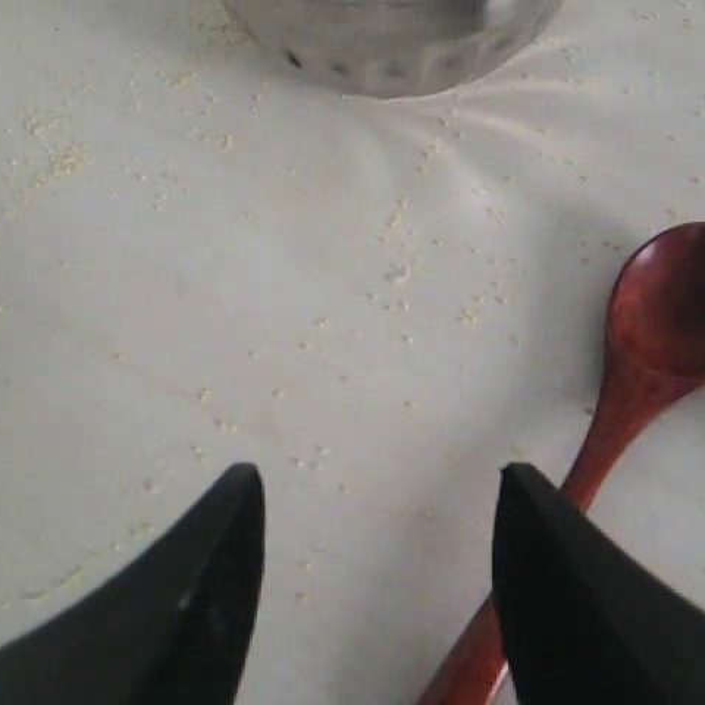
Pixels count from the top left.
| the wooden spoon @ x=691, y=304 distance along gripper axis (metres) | 0.096 |
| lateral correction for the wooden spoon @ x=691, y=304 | right |
